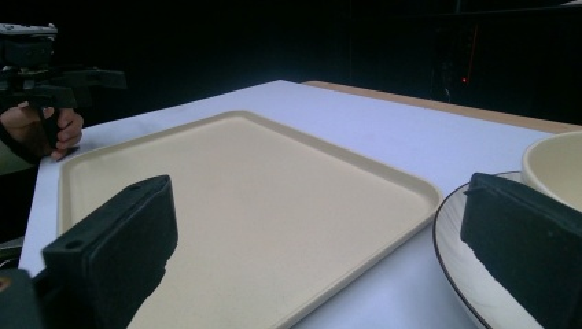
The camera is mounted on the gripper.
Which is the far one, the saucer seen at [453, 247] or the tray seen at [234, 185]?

tray

